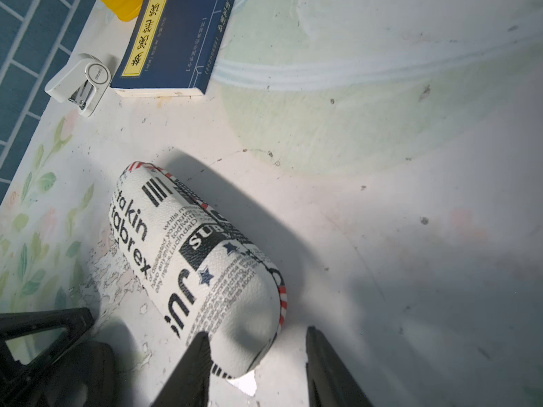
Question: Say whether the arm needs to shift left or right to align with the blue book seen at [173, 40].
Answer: left

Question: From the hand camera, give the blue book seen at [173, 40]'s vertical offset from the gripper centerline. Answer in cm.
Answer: 12.2 up

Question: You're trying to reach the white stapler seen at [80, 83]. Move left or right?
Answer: left

